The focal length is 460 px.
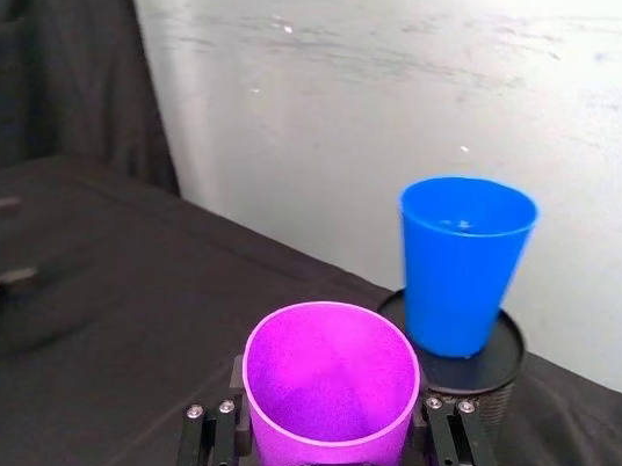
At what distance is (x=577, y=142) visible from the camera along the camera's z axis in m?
0.56

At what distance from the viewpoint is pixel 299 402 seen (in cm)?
16.5

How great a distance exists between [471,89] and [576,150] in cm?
14.8

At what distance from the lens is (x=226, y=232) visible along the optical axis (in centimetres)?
54.7

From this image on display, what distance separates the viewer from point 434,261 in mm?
214

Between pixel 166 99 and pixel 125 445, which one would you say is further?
pixel 166 99

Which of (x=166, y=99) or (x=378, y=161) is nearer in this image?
(x=378, y=161)

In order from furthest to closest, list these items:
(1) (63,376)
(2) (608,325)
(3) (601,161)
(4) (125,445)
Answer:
(2) (608,325) > (3) (601,161) > (1) (63,376) > (4) (125,445)

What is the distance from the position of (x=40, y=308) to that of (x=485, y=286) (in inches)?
16.00

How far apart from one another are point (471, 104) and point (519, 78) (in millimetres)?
68

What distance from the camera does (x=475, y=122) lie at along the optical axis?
624 millimetres

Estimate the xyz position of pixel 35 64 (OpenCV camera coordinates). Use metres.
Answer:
(-0.478, -0.293, 0.759)

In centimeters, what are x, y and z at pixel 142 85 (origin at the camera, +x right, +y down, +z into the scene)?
(-33.6, -29.4, 88.5)

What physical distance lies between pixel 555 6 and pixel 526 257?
1.080 feet

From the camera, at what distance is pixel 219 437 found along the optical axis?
0.13 m

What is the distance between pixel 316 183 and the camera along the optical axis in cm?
86.1

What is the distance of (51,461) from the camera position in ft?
0.98

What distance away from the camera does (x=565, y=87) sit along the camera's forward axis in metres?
0.54

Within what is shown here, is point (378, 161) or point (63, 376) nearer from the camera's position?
point (63, 376)

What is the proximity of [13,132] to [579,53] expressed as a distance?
0.83m

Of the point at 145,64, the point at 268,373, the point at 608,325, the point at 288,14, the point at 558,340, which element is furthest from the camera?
the point at 145,64

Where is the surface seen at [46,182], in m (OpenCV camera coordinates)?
(-0.403, -0.077, 0.676)

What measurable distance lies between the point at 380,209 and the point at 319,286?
37.1cm
